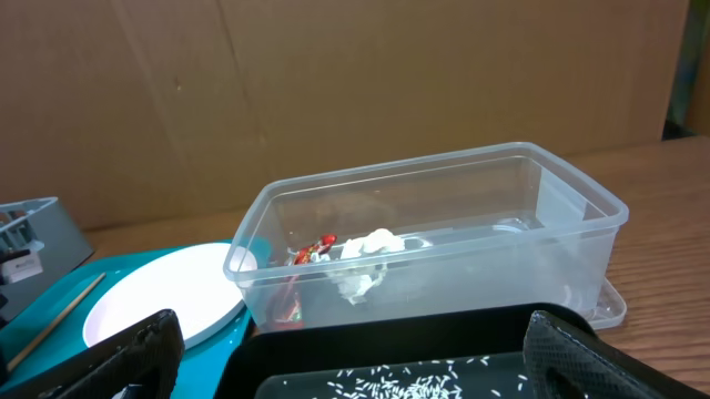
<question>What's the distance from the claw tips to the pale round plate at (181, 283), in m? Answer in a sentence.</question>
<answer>The gap from the gripper tips to the pale round plate is around 0.421 m.</answer>
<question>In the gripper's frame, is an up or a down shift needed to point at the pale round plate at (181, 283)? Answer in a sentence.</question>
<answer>To aim directly at the pale round plate at (181, 283), the end effector must shift, in its own frame, down.</answer>
